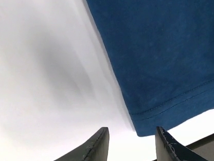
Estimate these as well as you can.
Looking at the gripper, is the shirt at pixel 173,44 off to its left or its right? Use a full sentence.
To grasp the shirt at pixel 173,44, the jaws have to slide right.
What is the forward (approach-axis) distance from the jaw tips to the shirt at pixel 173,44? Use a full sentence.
The shirt at pixel 173,44 lies ahead of the gripper tips, along the gripper axis, by 1.9 in.
